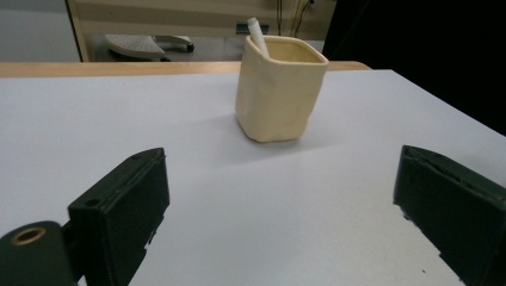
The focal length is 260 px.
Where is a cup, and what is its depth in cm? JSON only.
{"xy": [282, 75], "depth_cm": 26.3}
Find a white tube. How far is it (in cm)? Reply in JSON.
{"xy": [253, 26], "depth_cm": 29.3}
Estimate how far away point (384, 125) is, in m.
0.423
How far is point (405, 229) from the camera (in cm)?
26.2
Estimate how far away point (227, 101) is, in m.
0.393
